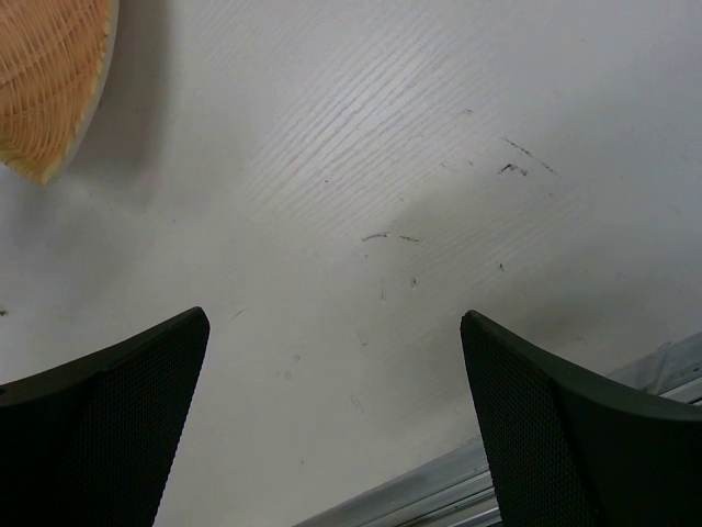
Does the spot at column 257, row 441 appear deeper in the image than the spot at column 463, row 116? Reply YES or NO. YES
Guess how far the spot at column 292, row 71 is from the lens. 26 centimeters
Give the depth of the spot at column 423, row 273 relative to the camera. 26 centimeters
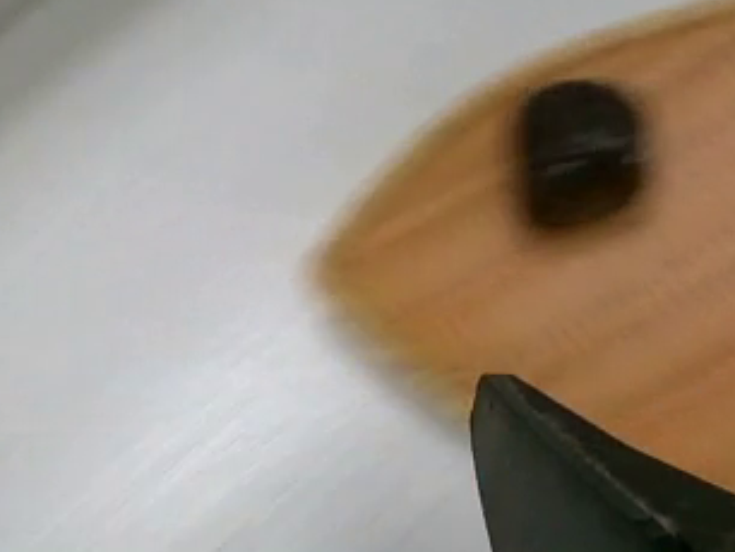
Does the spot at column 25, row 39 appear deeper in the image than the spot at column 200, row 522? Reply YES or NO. YES
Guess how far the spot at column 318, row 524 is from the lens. 39 centimeters
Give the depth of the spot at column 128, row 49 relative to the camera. 45 centimeters
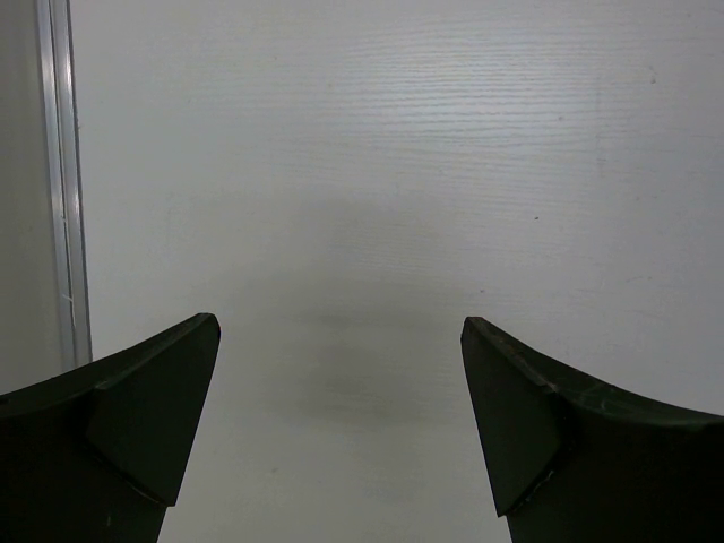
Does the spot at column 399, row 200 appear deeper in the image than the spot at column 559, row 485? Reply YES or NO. YES
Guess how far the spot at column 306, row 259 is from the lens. 32 centimeters
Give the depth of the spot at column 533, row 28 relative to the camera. 28 centimeters
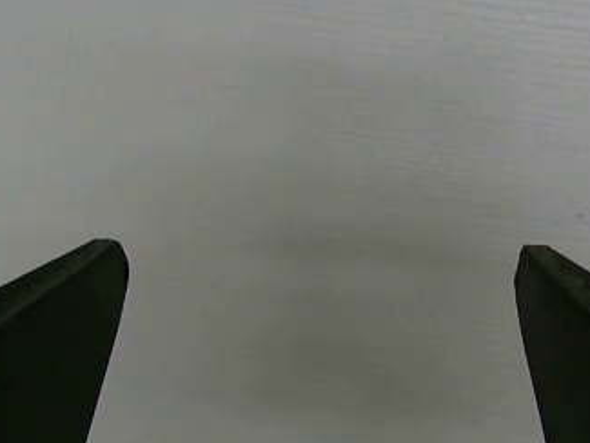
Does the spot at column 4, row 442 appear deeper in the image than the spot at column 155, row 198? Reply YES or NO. NO
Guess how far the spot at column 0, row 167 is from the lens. 34 centimeters
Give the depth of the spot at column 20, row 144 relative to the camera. 34 centimeters
